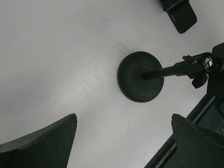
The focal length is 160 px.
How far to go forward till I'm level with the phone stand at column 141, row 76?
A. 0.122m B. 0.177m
B
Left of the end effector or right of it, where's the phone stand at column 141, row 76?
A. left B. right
B
